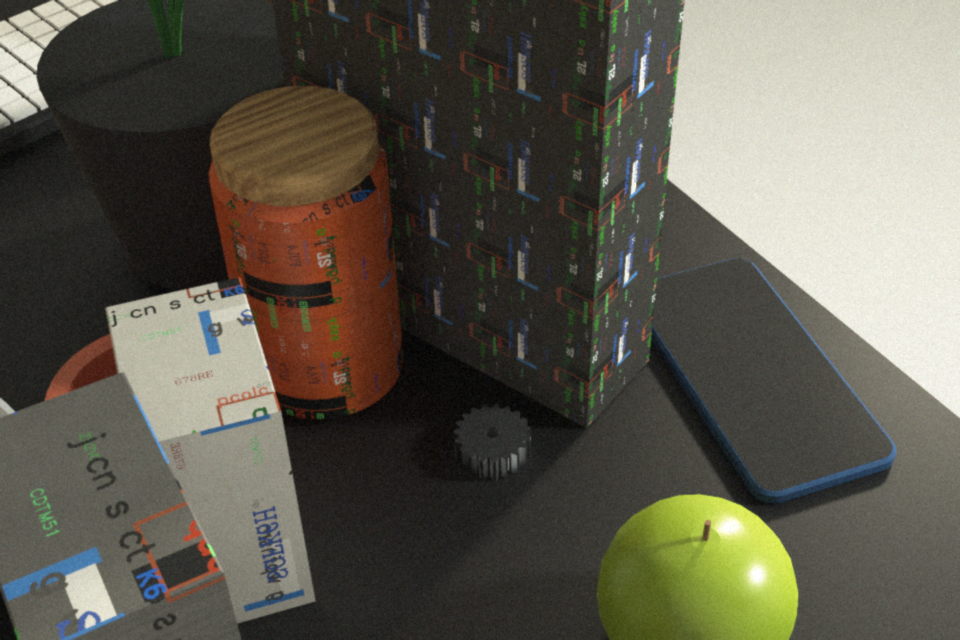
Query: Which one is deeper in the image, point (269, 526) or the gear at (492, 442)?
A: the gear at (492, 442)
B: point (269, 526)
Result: A
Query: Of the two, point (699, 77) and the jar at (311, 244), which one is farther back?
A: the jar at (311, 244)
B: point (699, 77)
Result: B
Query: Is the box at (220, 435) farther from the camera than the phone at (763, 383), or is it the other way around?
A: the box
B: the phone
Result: B
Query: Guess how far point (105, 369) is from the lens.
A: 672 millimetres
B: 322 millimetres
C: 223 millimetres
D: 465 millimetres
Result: A
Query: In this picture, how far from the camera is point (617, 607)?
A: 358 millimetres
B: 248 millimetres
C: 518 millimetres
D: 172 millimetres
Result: C
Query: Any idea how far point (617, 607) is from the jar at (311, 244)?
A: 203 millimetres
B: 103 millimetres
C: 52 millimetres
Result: A
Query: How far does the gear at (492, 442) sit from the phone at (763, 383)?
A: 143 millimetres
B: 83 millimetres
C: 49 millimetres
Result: A
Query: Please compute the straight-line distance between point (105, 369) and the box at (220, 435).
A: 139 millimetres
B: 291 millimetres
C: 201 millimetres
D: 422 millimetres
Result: C
